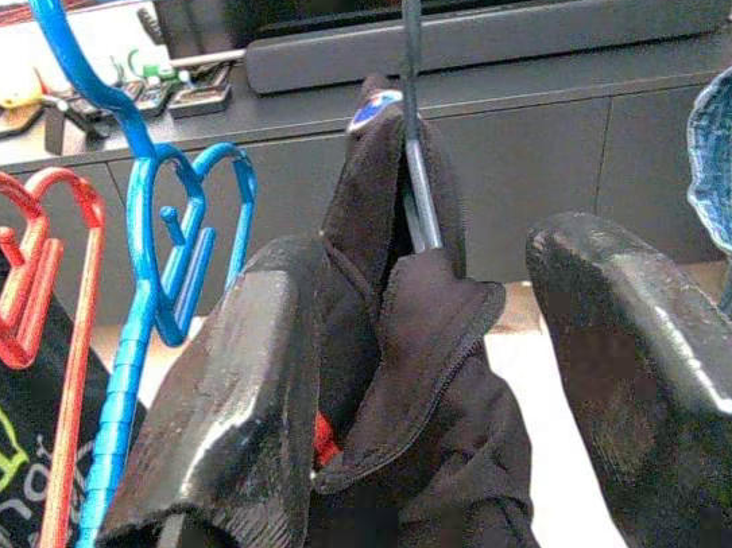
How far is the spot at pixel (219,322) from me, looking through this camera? 2.7 inches.
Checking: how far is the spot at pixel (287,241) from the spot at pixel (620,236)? 2.0 inches.
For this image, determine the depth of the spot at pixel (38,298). 8.8 inches.
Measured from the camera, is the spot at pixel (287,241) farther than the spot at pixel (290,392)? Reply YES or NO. YES.
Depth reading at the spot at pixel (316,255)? 3.3 inches.
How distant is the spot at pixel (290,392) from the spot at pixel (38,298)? 8.1 inches.
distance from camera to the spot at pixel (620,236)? 3.1 inches.
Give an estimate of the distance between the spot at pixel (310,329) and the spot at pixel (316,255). 0.6 inches.
